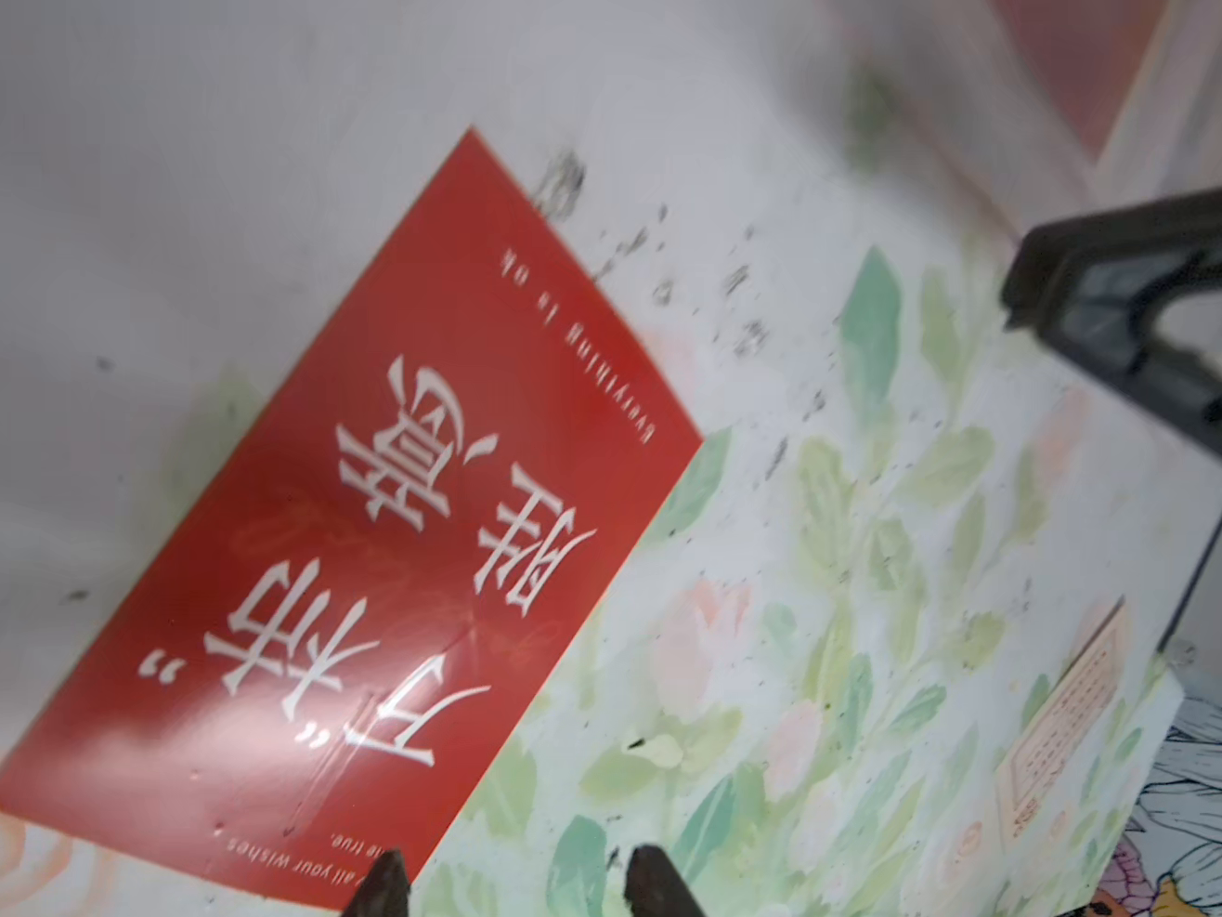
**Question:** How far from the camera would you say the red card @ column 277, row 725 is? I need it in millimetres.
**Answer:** The red card @ column 277, row 725 sits about 130 millimetres away.

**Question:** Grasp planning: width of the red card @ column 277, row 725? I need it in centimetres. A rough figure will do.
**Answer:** Something like 9 centimetres.

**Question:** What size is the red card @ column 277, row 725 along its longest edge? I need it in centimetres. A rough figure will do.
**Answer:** Maybe 15 centimetres.

